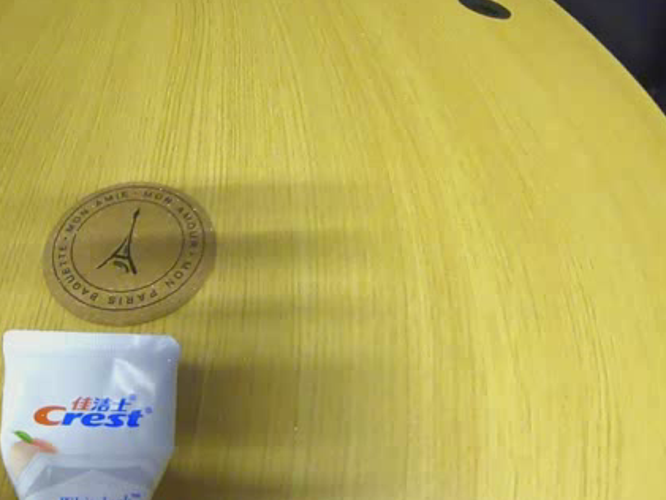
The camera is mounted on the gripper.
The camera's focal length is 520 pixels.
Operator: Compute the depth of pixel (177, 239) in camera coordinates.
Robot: 25.9 cm.
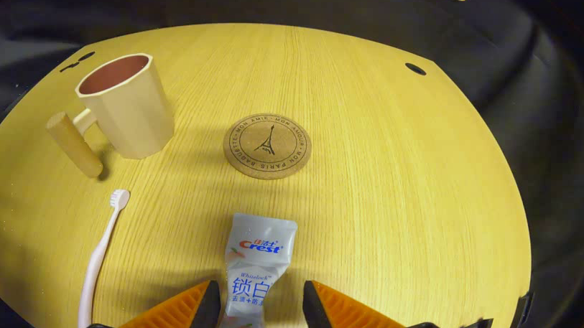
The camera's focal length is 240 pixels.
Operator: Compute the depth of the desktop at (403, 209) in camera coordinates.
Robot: 22.1 cm.
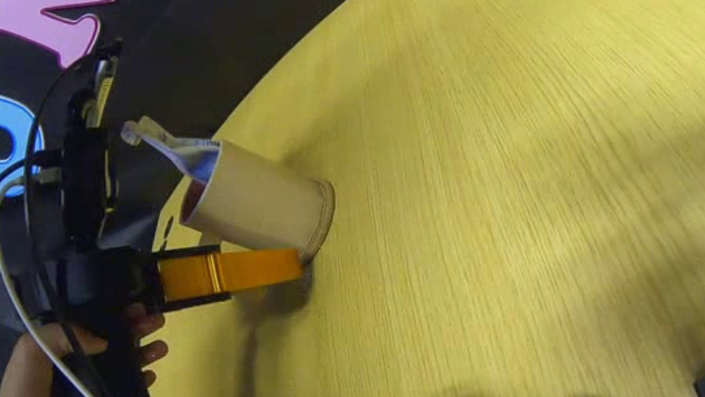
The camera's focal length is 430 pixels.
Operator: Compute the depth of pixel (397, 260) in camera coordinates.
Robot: 26.9 cm.
